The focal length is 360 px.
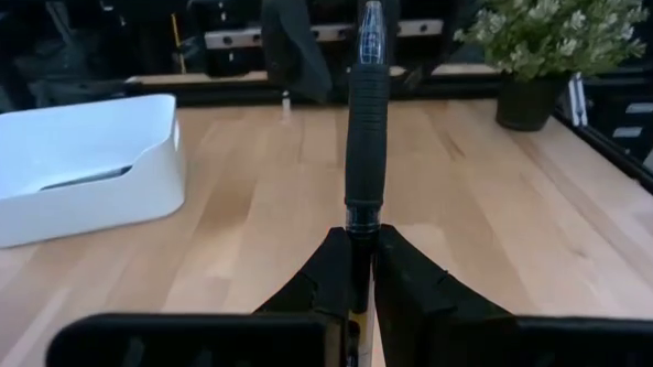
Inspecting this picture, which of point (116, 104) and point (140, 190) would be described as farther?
point (116, 104)

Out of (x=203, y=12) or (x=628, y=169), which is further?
(x=628, y=169)

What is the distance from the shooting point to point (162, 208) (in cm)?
35.7

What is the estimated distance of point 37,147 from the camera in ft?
1.315

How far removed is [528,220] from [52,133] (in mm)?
515

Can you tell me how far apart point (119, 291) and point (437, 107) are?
0.490m

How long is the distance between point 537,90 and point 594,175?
4.88 inches

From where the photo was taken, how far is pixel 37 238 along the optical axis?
33.3 centimetres

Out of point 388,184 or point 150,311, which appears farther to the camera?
point 388,184

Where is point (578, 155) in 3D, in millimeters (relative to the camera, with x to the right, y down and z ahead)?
(311, -34, 434)

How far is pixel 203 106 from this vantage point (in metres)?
0.598

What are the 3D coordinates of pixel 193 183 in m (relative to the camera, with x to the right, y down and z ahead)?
(-0.154, 0.000, 0.412)

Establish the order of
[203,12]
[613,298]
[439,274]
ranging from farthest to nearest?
1. [613,298]
2. [203,12]
3. [439,274]

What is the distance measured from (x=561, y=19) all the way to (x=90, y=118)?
524 mm

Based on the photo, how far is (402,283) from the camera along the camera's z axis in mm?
71

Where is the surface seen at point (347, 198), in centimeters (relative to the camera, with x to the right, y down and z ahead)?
(0.5, 0.4, 9.4)

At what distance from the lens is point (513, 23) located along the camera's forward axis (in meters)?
0.395

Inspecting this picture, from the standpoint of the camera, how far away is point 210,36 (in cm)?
24.3

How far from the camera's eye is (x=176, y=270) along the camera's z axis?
303 mm

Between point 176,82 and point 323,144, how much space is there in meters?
0.353

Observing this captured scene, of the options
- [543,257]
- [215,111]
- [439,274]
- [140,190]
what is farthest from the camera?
[215,111]

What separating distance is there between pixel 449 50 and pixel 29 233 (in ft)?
1.323

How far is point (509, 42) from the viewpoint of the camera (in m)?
0.403
